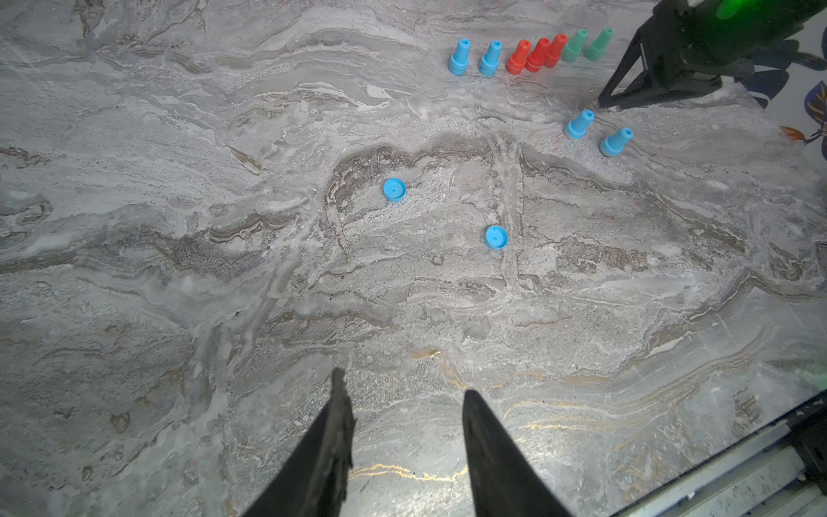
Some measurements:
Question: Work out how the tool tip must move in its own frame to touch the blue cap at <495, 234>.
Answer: 4.0 inches to the right; 2.1 inches down; 9.5 inches forward

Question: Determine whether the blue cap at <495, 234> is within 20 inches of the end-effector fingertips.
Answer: yep

